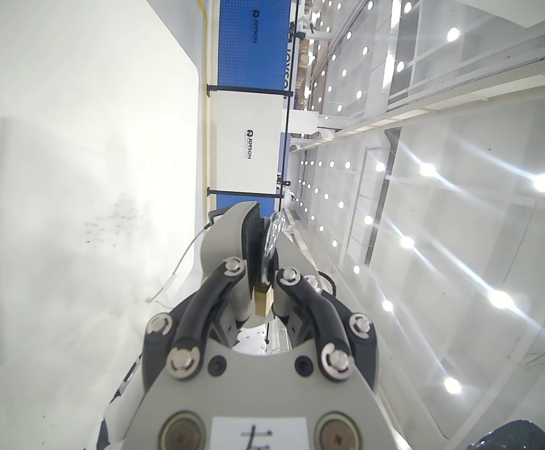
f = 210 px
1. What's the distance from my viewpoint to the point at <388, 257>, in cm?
540cm
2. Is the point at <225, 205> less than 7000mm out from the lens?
yes
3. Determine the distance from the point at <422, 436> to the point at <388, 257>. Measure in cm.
417cm
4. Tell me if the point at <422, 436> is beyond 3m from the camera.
yes
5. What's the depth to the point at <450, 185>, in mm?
4115mm
